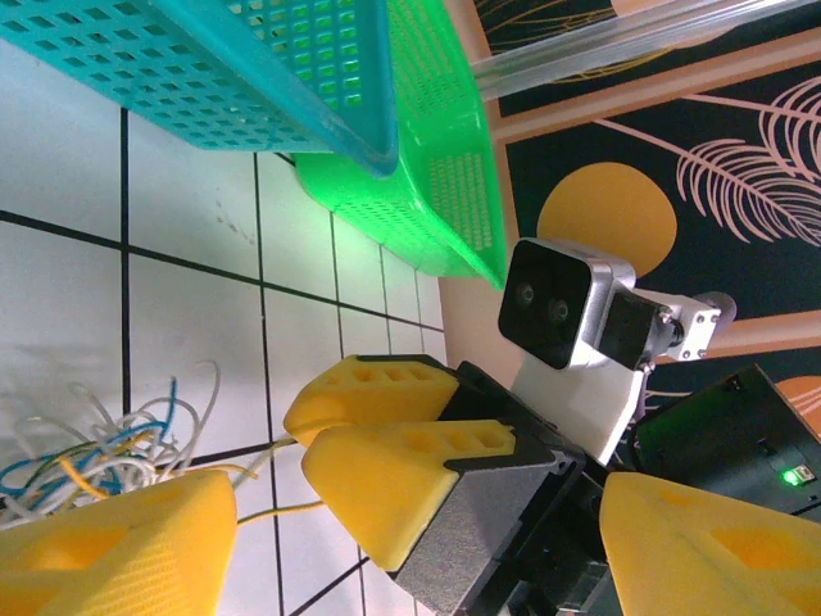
Which way should the camera turn, left or right, for the teal basket at (280, 76) to still be visible after whatever is at the centre of the current view has left the frame?
[A] left [B] right
=> [A] left
Pushed sideways the long way to the frame's border, which border does the teal basket at (280, 76) hit, left or right?
[A] left [B] right
=> [B] right
